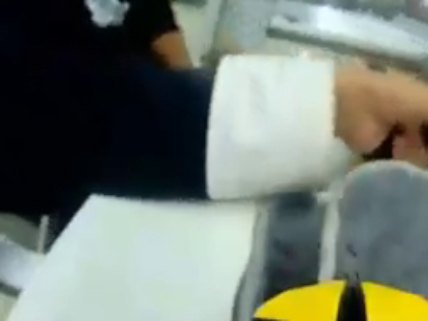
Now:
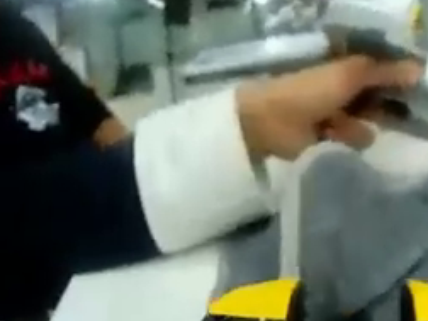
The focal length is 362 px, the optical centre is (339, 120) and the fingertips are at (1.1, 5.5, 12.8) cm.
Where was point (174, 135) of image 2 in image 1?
[260, 85]
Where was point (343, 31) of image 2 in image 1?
out of view
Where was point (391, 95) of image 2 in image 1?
out of view
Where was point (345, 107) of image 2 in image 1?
[422, 126]
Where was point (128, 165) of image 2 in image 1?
[204, 98]
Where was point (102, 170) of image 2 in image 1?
[175, 94]
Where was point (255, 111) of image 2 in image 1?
[347, 95]
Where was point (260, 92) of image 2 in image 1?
[358, 81]
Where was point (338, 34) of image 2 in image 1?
out of view
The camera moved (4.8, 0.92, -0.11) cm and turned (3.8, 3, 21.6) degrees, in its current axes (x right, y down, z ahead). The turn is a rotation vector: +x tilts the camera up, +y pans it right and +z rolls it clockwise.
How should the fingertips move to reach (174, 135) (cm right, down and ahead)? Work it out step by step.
Match in image 1: (260, 85)
Lens distortion: too large to triangulate
Estimated depth ~ 23.1 cm
Right of the camera ~ -11.4 cm
Down from the camera ~ 1.0 cm
From the fingertips = (right, down, depth) - fingertips = (-11.4, 1.0, 23.1) - (1.1, 5.5, 12.8) = (-12.5, -4.5, 10.3) cm
Would closing now pinch that exact spot? no
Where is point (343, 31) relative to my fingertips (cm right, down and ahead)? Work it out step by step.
Match in image 1: out of view, so can't triangulate
Estimated depth ~ 26.6 cm
Right of the camera ~ 0.4 cm
Down from the camera ~ -6.7 cm
From the fingertips = (right, down, depth) - fingertips = (0.4, -6.7, 26.6) - (1.1, 5.5, 12.8) = (-0.7, -12.2, 13.8) cm
Would closing now pinch that exact spot? no
